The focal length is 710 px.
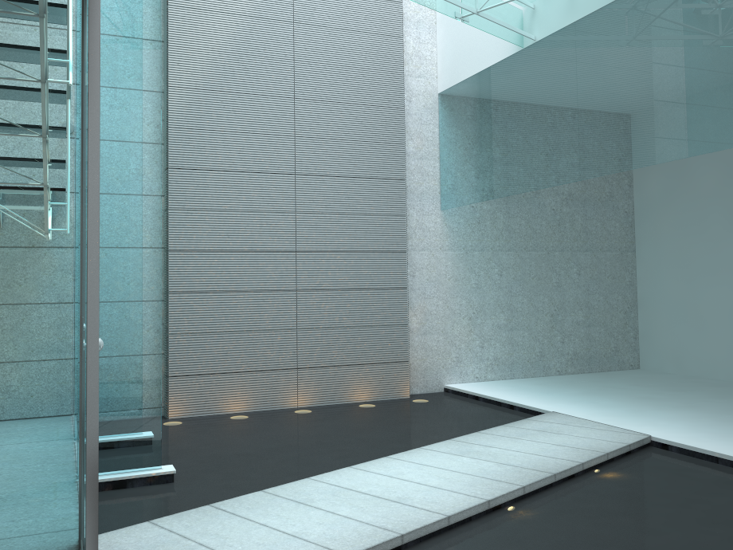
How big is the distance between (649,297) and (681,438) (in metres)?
3.35

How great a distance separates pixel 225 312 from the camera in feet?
17.8

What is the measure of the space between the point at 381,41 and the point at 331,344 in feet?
8.59

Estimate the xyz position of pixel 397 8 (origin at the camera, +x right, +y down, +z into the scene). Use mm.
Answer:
(274, -2318, 6058)

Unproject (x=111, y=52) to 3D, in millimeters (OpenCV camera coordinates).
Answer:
(-1281, -1117, 3510)

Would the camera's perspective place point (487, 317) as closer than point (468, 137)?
No

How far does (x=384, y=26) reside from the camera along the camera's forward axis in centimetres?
602

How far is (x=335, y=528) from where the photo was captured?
2.65m

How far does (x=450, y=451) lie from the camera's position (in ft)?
12.6

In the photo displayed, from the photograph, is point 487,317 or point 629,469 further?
point 487,317

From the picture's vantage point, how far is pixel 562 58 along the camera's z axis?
480cm

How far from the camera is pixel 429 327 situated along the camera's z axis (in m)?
6.33

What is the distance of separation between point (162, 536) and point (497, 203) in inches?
188

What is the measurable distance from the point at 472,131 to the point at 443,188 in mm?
654

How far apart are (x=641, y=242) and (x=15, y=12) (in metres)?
6.09

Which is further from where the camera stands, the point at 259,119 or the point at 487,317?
the point at 487,317

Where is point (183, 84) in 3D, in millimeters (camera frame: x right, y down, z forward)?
(-1390, -1451, 5329)

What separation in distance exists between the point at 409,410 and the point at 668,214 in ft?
11.2

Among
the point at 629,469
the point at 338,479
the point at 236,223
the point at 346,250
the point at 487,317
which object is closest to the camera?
the point at 338,479

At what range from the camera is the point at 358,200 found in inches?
231

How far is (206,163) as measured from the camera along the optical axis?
5.40 metres

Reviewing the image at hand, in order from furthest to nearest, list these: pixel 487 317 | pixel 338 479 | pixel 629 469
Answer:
pixel 487 317
pixel 629 469
pixel 338 479

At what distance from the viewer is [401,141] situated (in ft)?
19.8
